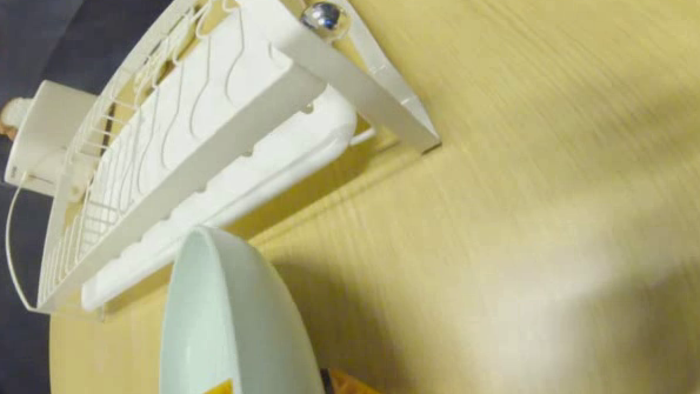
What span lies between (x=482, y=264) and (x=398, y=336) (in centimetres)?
4.6

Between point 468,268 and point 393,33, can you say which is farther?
point 393,33

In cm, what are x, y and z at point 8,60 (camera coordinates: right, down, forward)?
(-77.6, -41.1, 56.1)

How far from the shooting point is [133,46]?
691mm

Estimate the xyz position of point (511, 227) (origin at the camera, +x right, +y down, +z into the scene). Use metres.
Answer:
(0.060, 0.011, 0.130)

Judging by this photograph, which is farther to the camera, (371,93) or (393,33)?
(393,33)

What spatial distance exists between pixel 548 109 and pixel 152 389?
33.8 centimetres

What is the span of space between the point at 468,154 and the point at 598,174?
5.6cm

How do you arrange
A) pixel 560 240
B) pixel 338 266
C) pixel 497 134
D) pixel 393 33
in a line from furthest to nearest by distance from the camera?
1. pixel 393 33
2. pixel 338 266
3. pixel 497 134
4. pixel 560 240

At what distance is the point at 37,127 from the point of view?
435mm

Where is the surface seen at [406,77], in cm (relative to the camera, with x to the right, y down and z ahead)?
(3.2, -7.2, 19.0)

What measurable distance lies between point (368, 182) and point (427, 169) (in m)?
0.032

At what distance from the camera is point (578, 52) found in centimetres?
13.1

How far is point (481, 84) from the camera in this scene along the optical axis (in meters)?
0.161

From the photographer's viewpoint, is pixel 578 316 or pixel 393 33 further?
pixel 393 33

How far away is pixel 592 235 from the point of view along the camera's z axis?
10.9 cm

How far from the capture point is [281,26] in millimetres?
97

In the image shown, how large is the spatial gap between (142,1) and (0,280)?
0.941m

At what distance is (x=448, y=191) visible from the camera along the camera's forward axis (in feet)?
0.501

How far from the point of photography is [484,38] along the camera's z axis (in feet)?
0.548

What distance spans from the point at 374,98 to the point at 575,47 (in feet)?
0.334

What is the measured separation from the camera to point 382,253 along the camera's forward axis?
0.161 metres

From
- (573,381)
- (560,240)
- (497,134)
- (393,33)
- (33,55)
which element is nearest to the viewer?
(573,381)
